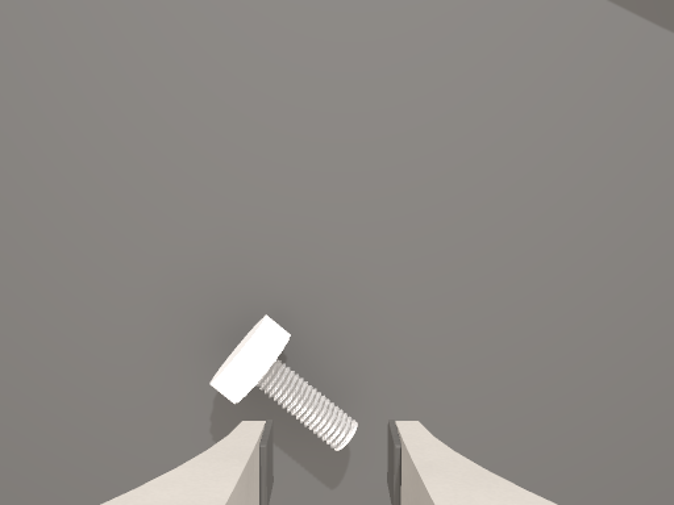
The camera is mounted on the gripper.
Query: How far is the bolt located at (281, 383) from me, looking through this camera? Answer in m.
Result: 0.200 m
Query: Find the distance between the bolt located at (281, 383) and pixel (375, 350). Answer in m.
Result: 0.038 m
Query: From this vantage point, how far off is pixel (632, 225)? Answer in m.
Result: 0.220 m
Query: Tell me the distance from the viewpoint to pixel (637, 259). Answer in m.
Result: 0.221 m
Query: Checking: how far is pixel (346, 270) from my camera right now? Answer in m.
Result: 0.217 m
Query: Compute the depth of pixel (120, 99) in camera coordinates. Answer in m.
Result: 0.208 m
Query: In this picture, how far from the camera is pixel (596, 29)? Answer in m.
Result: 0.213 m
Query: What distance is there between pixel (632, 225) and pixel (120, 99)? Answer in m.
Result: 0.184 m
